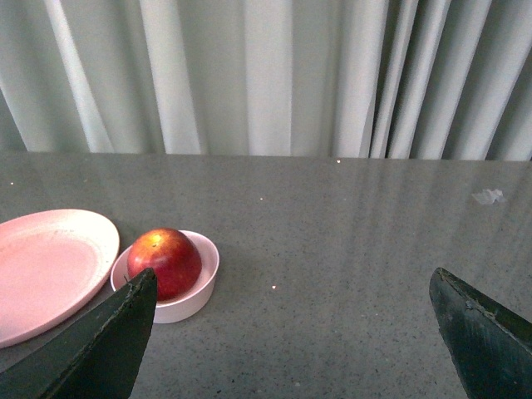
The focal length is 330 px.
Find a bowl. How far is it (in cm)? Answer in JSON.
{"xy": [172, 311], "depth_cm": 34.3}
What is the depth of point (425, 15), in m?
0.541
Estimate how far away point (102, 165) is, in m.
0.697
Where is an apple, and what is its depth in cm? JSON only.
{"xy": [163, 249], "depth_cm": 34.2}
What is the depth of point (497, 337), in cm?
7.4
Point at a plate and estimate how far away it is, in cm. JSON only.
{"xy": [58, 253], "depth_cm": 45.7}
